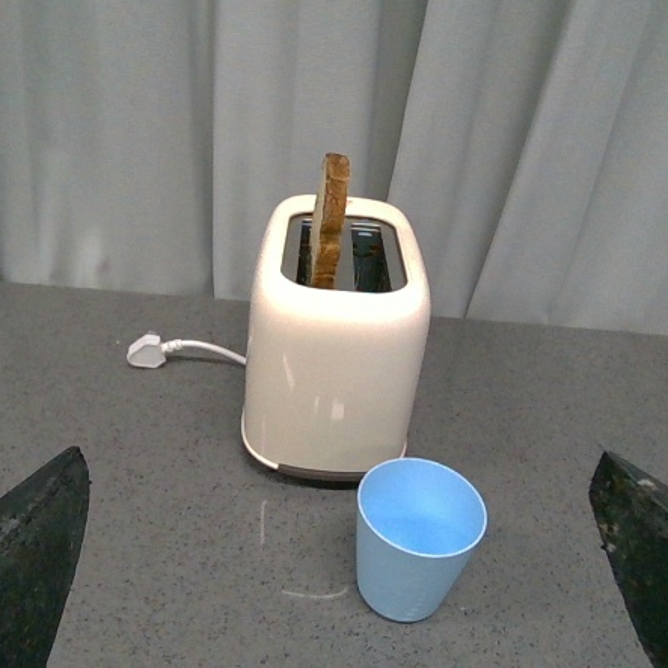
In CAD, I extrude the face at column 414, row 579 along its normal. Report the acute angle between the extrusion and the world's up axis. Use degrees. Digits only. 83
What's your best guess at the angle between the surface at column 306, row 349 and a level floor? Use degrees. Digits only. 87
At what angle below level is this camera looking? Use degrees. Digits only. 31
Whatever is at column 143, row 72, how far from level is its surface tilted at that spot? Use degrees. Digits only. 89
